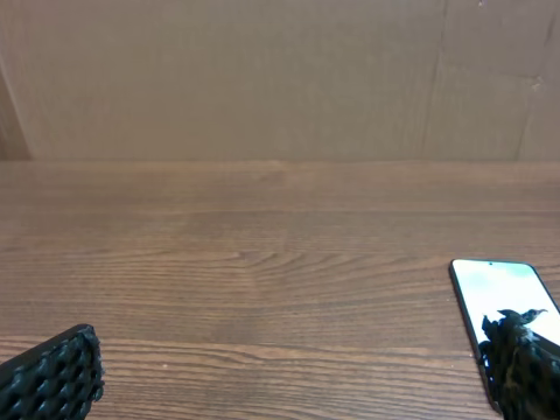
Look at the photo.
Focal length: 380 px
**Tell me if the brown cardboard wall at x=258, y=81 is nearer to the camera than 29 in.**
yes

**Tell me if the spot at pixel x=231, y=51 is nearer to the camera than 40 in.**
yes

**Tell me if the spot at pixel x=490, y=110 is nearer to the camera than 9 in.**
no

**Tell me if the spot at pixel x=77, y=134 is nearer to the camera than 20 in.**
no

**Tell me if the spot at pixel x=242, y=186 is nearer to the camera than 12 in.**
no

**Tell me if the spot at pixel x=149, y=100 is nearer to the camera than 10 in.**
no

